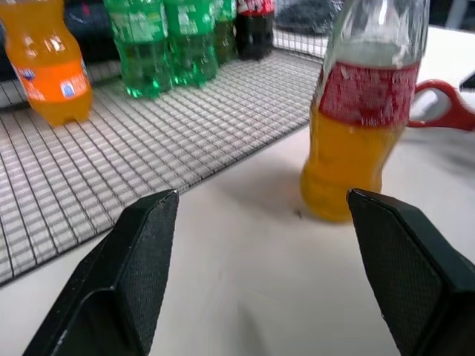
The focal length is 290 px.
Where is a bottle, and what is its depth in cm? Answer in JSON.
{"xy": [360, 105], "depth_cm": 15.4}
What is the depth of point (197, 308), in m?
0.16
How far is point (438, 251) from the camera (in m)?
0.06
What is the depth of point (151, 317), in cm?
7.3
